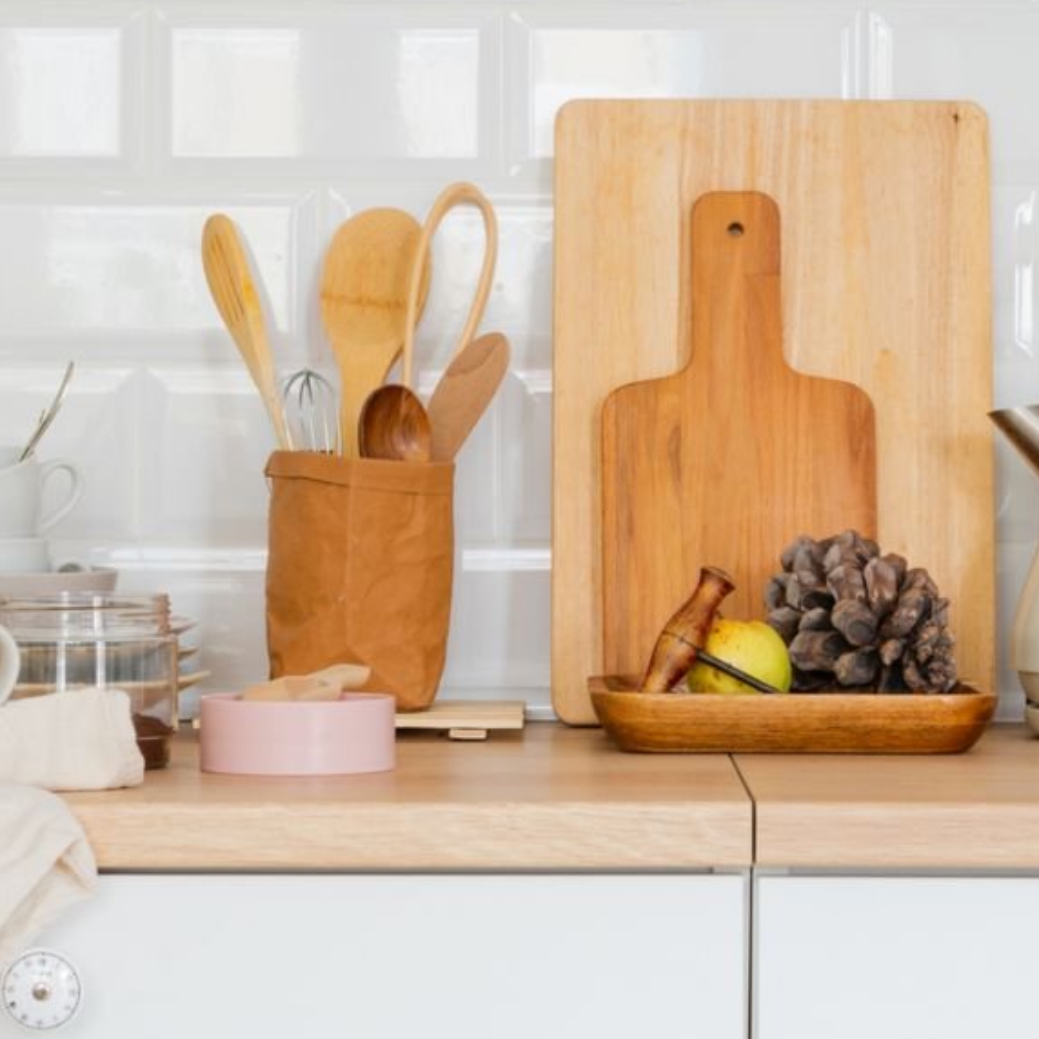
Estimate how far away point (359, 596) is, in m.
1.820
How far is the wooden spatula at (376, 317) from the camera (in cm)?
194.0
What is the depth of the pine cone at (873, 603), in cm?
173.8
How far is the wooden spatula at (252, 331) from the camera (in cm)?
190.9
